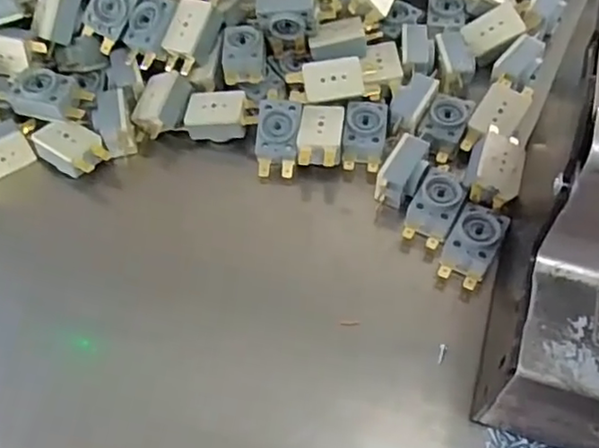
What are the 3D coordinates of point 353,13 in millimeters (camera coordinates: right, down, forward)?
(37, -142, 411)

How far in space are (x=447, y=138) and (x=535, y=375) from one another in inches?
7.33

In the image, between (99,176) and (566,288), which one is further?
(99,176)

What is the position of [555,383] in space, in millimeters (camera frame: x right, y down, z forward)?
(97, 60, 231)

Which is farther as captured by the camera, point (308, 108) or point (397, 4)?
point (397, 4)

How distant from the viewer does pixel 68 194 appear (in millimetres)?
408

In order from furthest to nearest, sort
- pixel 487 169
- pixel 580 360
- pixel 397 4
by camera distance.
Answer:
pixel 397 4
pixel 487 169
pixel 580 360

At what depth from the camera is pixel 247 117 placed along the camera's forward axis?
0.390m

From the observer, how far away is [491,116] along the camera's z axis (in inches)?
14.97

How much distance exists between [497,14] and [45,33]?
0.305m

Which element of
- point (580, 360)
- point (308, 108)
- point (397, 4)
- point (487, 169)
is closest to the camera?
point (580, 360)

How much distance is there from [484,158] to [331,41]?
0.132m

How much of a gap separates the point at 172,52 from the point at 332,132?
12.3cm

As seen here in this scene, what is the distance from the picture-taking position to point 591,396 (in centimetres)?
22.8

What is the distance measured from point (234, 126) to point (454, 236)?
0.156m

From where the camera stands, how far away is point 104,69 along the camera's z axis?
1.380ft

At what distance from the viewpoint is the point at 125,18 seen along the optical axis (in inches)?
16.00

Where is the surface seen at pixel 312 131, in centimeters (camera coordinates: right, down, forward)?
(0.8, -5.8, 37.8)

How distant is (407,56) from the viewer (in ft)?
1.335

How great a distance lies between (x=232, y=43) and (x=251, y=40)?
0.012m

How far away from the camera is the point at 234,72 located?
395mm

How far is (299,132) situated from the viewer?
0.377 metres

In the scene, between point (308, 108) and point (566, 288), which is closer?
point (566, 288)
